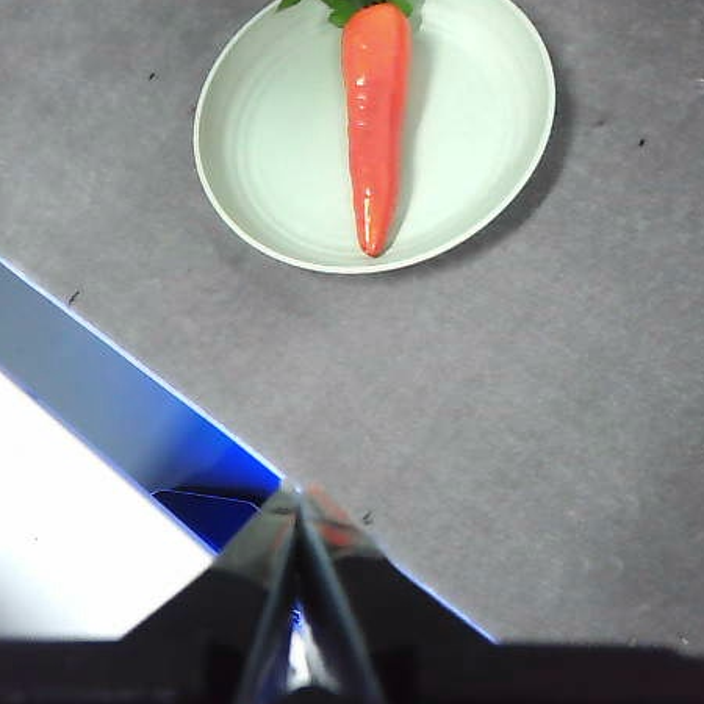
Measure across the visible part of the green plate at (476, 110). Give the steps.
Physical size ~ 19.5 cm
Edges: (193, 139), (551, 129)
Size in the image = sqrt((551 - 193)**2 + (139 - 129)**2) = 358 px
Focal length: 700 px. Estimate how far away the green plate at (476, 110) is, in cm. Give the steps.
Distance = focal length * physical size / size in the image = 700 * 19.5 / 358 = 38.1 cm
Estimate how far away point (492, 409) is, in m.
0.350
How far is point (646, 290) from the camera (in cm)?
35.0
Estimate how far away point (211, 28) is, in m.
0.460
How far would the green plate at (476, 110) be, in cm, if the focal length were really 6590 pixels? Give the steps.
Distance = focal length * physical size / size in the image = 6590 * 19.5 / 358 = 359.0 cm
